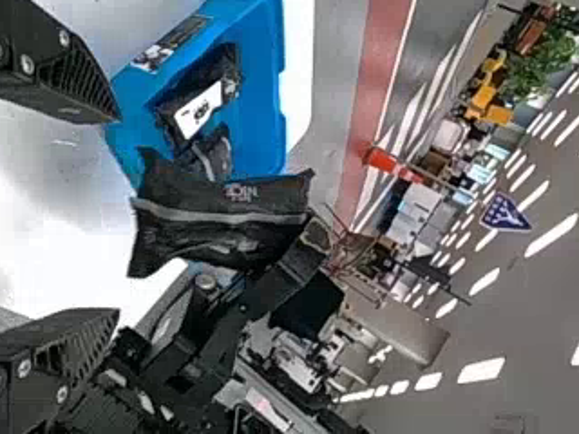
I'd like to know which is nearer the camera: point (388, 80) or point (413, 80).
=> Point (388, 80)
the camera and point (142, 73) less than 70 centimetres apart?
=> Yes
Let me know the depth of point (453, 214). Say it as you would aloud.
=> Eight hundred seventy-four centimetres
